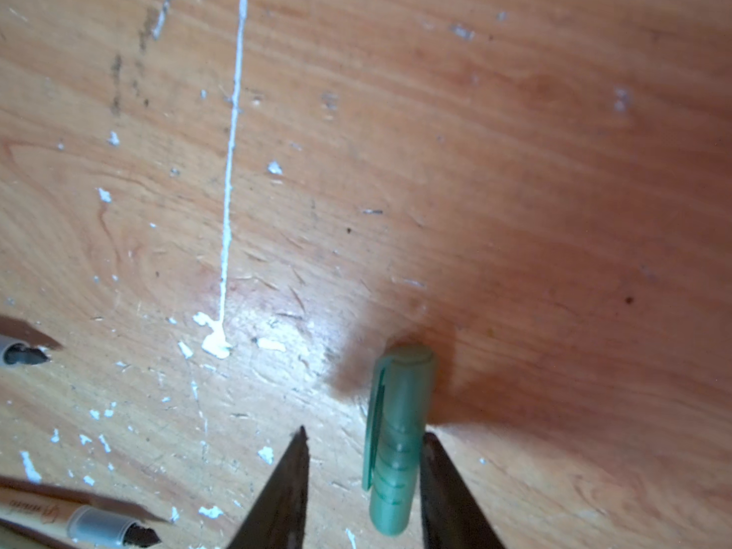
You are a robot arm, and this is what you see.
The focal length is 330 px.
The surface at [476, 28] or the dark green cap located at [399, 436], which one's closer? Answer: The surface at [476, 28]
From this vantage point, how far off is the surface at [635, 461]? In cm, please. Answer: 9.4 cm
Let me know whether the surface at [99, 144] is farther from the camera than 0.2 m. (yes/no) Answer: No
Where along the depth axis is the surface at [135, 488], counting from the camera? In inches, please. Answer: 5.9 in
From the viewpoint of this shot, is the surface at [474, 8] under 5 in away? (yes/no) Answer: Yes
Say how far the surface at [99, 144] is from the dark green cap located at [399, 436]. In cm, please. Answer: 12.5 cm
